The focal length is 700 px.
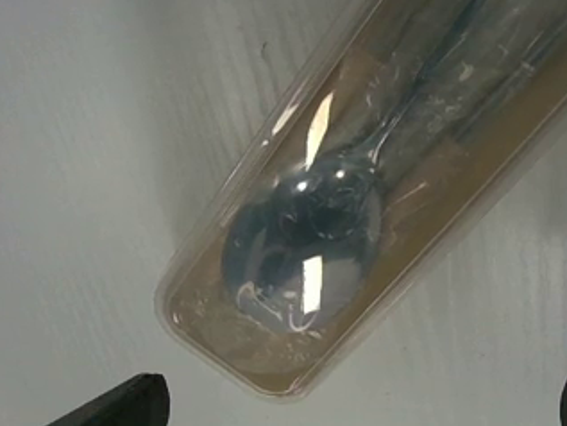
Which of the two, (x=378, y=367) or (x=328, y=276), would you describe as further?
(x=378, y=367)

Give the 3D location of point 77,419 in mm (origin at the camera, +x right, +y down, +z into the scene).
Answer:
(-34, 34, 117)

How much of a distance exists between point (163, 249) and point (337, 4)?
8.7cm

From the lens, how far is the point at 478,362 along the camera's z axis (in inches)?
7.71

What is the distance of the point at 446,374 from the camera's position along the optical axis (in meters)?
0.200

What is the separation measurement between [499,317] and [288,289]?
0.061 metres

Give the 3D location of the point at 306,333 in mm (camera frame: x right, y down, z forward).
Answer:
(6, 31, 181)

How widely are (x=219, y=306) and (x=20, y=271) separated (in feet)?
0.261

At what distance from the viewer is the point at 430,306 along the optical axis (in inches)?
7.63

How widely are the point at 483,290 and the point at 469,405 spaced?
1.55 inches

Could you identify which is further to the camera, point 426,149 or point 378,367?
point 378,367

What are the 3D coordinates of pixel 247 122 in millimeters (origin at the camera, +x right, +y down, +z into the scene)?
(-9, -23, 190)

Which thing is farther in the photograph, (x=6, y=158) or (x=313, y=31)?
(x=6, y=158)

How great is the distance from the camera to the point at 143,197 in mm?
207

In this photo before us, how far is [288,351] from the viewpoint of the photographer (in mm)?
185

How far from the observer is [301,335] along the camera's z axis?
18.1cm

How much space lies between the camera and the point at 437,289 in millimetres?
191

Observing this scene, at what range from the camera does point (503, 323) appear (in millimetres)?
189

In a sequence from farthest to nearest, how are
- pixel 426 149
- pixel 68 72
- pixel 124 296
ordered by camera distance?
pixel 124 296 → pixel 68 72 → pixel 426 149

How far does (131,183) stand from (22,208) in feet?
0.126

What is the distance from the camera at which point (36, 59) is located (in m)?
0.201

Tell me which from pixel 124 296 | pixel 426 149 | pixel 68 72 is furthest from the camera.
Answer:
pixel 124 296

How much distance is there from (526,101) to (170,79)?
91 millimetres
